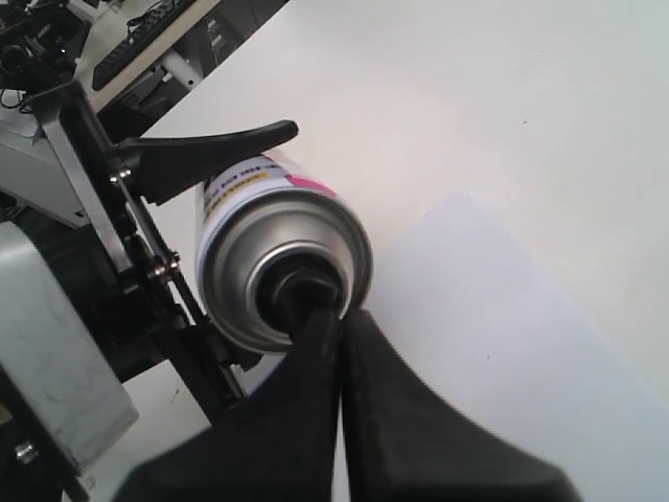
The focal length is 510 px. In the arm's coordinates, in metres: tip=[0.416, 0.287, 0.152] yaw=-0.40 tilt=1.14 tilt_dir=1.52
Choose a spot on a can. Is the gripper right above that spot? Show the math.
Can: pixel (270, 219)
Going straight down, the gripper lands at: (556, 499)
Gap right in the image ≈ -0.028 m
Gap up in the image ≈ 0.060 m
Image right, in the arm's axes = (cos(yaw), sin(yaw)) = (cos(-0.40), sin(-0.40)) = (0.921, -0.389)
Image up, in the arm's axes = (-sin(yaw), cos(yaw)) = (0.389, 0.921)
Move = gap right × image right + gap up × image up = -0.028 × (0.921, -0.389) + 0.060 × (0.389, 0.921) = (-0.002, 0.066) m
Goal = tip + move = (0.416, 0.287) + (-0.002, 0.066) = (0.414, 0.353) m
Length of the move = √((-0.002)² + 0.066²) = 0.066 m
Lined up (within 0.02 m)? 0.066 ≥ 0.02, so no
